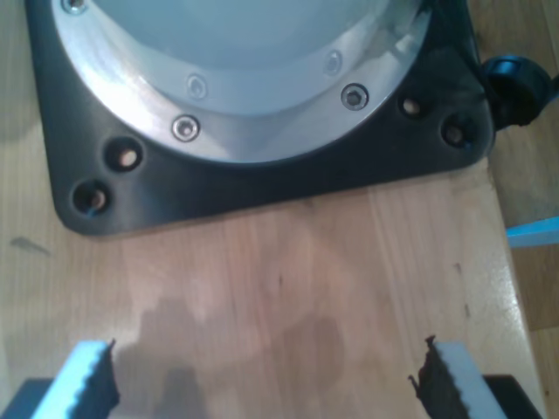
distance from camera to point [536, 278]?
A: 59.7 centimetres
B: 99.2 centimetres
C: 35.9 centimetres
B
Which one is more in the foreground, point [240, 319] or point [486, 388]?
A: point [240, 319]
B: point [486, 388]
B
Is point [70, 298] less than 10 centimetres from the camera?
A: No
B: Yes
A
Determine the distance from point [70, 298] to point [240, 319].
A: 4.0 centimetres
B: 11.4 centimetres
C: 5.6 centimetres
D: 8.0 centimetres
C
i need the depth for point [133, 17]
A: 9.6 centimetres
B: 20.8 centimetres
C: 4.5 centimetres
A
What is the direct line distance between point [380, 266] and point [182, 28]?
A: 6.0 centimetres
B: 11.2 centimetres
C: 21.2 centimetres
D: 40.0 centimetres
B
